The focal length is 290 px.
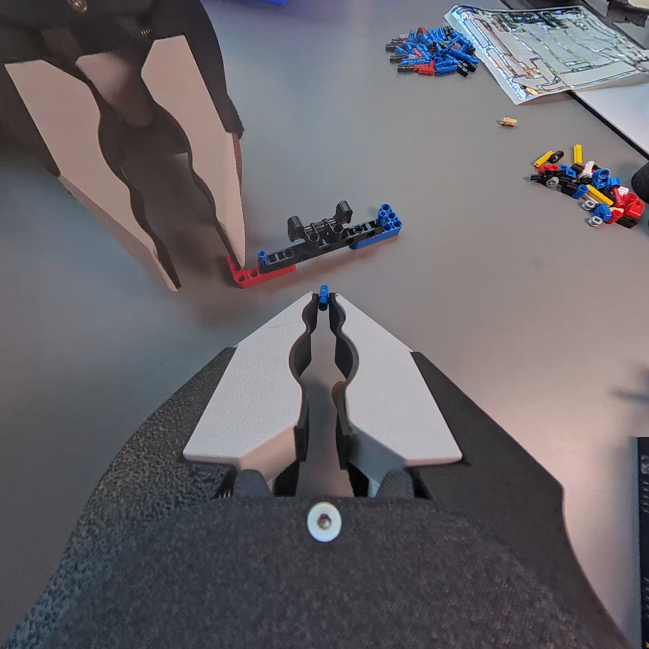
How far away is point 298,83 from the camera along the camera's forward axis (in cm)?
26.4

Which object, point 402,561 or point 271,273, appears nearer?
point 402,561

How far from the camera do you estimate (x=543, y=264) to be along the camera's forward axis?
0.20 meters

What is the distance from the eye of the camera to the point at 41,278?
0.576 ft

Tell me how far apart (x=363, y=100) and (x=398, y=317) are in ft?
0.71

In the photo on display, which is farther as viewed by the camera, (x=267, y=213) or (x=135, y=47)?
(x=267, y=213)

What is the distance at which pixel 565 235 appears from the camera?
213 mm

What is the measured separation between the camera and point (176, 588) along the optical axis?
0.140 ft

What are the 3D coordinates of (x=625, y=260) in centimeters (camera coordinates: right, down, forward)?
(22.1, -4.8, 20.8)

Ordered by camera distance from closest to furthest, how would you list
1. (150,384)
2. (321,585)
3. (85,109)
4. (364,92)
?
(321,585), (85,109), (150,384), (364,92)

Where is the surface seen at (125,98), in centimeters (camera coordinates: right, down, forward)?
(-10.3, -11.7, 14.7)

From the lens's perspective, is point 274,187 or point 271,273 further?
point 274,187

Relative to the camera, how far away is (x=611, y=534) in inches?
5.58

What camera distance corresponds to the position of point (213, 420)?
72 mm

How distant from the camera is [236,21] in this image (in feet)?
0.98

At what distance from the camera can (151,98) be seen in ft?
0.42

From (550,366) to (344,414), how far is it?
0.540 feet

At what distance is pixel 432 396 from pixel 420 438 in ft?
0.05

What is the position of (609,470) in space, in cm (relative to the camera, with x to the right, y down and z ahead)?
(15.2, 7.8, 15.3)

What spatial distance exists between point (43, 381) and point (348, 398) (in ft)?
0.57

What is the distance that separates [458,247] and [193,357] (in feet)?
0.62

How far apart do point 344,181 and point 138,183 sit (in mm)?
152

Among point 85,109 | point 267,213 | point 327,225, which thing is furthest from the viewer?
point 267,213
